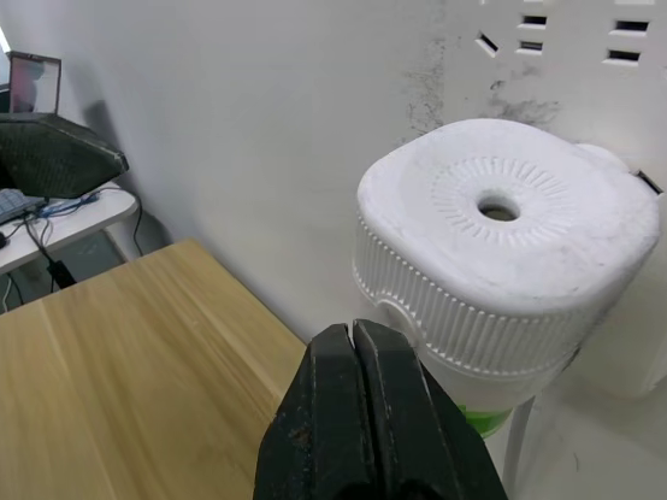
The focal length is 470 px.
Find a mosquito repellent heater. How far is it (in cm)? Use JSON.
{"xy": [505, 241], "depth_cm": 9.2}
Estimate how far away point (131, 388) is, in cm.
42.5
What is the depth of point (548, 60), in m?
0.136
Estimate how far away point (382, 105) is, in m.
0.222
